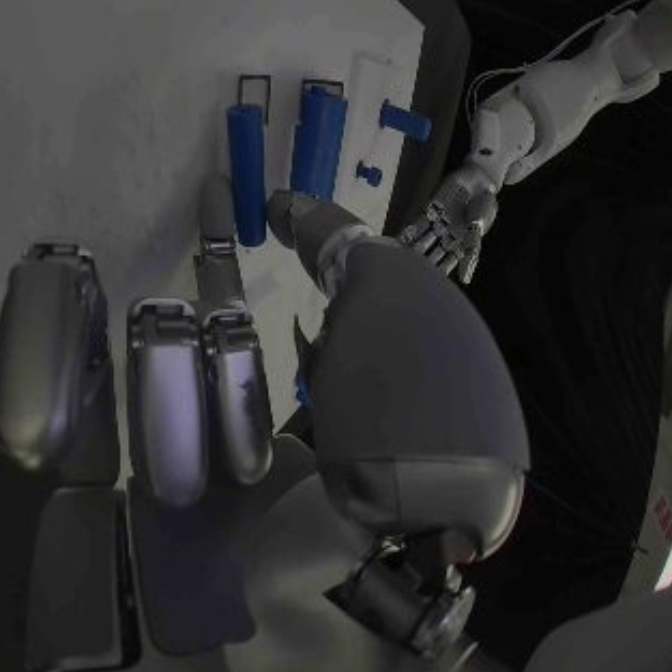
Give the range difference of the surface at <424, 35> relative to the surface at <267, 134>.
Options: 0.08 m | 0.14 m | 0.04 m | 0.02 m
0.14 m
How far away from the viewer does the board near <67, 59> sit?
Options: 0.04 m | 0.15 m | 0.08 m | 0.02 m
0.04 m
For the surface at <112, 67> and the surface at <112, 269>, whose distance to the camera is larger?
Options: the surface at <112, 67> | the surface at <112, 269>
the surface at <112, 269>
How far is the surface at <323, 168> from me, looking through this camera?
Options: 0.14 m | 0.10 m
0.14 m
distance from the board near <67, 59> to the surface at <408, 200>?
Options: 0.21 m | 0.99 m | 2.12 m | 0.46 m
0.46 m
